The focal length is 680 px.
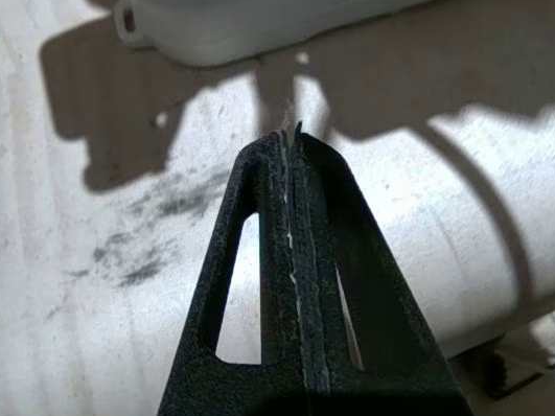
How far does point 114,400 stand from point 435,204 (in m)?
0.110

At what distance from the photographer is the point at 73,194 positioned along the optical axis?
0.219 metres

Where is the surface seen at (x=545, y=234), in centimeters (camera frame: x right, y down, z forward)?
(7.7, 0.8, 20.2)

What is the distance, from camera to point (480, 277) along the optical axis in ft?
0.656

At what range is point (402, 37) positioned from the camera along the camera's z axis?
23.0 cm

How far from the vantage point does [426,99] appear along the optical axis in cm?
22.0

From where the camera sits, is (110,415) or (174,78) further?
(174,78)

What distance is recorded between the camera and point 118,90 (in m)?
0.233

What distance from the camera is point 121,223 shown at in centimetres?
21.4

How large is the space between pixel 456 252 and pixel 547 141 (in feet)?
0.149

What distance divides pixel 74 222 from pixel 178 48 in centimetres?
6.7

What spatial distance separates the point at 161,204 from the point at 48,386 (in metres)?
0.064

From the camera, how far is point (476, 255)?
0.201 metres

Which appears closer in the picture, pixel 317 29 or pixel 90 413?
pixel 90 413

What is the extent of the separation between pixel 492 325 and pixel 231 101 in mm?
107

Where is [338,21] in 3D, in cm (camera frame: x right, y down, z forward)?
(2.0, -6.2, 22.6)

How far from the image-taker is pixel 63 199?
0.717ft

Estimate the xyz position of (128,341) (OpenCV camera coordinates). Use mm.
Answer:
(-45, 40, 200)

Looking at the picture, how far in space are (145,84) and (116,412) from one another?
109 mm

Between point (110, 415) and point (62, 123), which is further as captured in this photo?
point (62, 123)

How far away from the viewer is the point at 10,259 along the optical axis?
21.2cm
